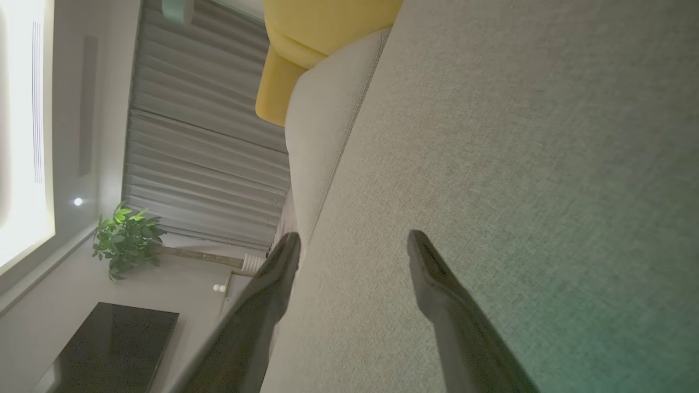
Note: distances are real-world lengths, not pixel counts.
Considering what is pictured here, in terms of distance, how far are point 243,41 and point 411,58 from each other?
3688 mm

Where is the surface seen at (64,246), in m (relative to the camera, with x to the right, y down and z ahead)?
(-3.276, 0.326, 2.947)

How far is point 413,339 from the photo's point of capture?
16.5cm

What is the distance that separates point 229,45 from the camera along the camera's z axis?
309.7 centimetres

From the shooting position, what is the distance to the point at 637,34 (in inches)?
3.75

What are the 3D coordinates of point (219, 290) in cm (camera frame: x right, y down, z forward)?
(-153.8, 84.9, 314.7)

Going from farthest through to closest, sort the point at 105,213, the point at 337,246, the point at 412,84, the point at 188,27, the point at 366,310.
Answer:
the point at 105,213
the point at 188,27
the point at 337,246
the point at 412,84
the point at 366,310

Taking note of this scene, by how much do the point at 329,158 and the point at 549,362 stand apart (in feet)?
1.834

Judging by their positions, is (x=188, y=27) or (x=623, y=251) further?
(x=188, y=27)

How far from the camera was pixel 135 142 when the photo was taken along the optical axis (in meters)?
3.305

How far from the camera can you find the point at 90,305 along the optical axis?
2.505 meters

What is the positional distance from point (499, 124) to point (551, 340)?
0.107 meters

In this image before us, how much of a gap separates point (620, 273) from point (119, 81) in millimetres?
4290

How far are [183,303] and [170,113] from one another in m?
2.287

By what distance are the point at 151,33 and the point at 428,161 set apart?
4074 mm

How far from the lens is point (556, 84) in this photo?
12.1 centimetres

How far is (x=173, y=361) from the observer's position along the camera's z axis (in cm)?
238.1

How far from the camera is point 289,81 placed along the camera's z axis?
2539 millimetres

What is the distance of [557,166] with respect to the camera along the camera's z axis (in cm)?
11.4

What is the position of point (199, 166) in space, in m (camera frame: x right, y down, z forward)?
(-2.022, -0.703, 3.578)

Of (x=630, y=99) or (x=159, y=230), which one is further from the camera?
(x=159, y=230)

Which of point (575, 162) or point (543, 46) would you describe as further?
point (543, 46)

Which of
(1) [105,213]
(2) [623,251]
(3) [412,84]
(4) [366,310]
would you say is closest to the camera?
(2) [623,251]
